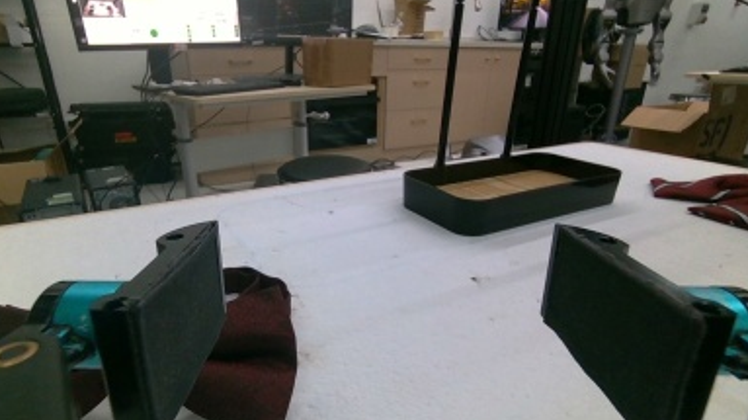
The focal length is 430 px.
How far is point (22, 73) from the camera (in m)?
2.426
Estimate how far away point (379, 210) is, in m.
0.389
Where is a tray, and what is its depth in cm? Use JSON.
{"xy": [512, 202], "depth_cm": 33.5}
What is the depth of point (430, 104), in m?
3.141
